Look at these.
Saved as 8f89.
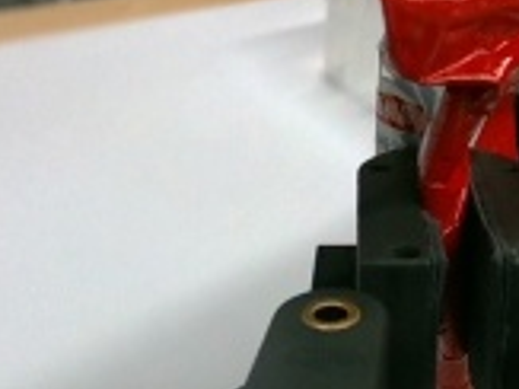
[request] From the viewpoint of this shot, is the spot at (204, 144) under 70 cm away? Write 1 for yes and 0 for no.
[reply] 1
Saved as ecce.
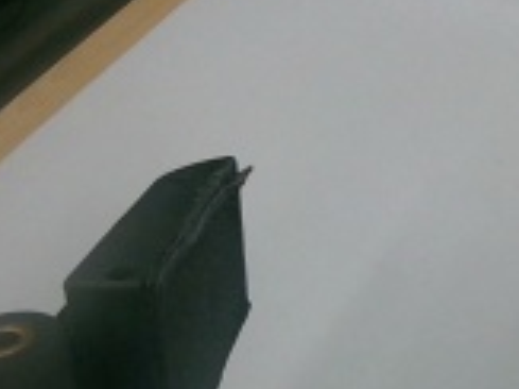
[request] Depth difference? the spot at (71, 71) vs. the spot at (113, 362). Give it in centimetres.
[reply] Around 37.8 cm deeper.
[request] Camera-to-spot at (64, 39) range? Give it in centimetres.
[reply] Estimated at 196.0 cm.
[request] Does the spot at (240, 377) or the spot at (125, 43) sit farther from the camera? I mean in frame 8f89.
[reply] The spot at (125, 43), I'd say.
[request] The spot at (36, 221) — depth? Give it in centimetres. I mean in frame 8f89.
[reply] The spot at (36, 221) sits about 30.7 cm away.
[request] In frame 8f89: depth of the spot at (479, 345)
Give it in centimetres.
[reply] About 8.7 cm.
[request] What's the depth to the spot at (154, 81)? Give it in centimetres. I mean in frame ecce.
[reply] Estimated at 38.9 cm.
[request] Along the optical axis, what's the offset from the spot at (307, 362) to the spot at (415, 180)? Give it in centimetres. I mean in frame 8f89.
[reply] 3.4 cm more distance.
